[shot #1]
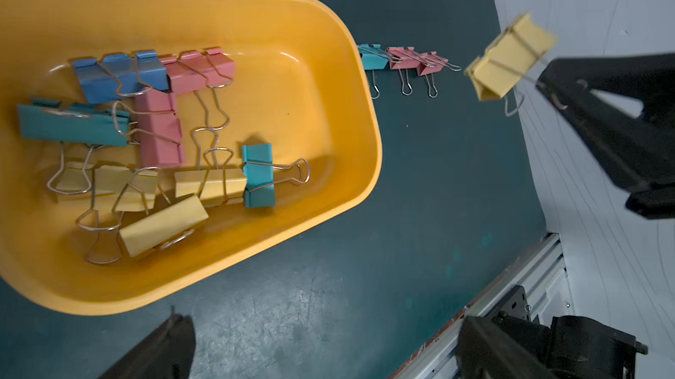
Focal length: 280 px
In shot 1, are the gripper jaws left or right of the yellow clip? left
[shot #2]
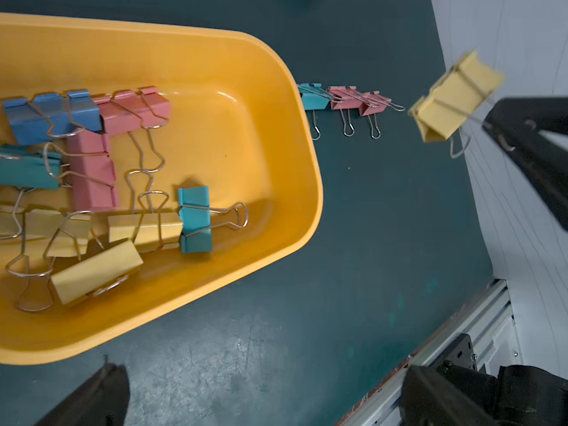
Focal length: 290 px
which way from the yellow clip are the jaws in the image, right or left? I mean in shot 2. left
